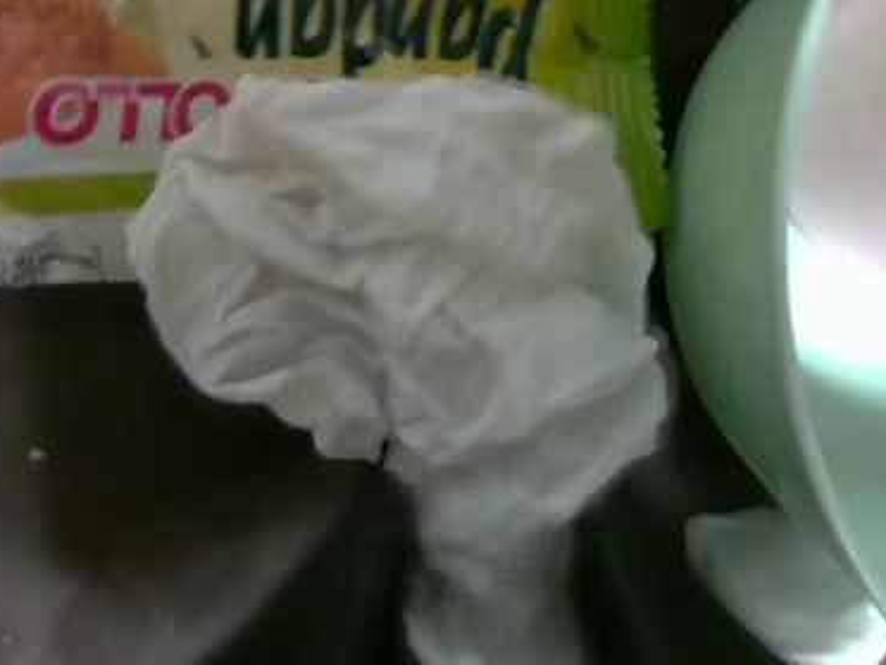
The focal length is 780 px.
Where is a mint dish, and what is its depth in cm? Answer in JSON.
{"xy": [837, 430], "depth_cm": 12.9}
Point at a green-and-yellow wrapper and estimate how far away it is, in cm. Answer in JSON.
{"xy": [75, 22], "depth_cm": 8.5}
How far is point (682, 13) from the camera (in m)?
0.123
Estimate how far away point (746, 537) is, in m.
0.101
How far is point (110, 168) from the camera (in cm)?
8.8
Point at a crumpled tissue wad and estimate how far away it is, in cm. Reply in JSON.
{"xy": [408, 294], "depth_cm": 8.2}
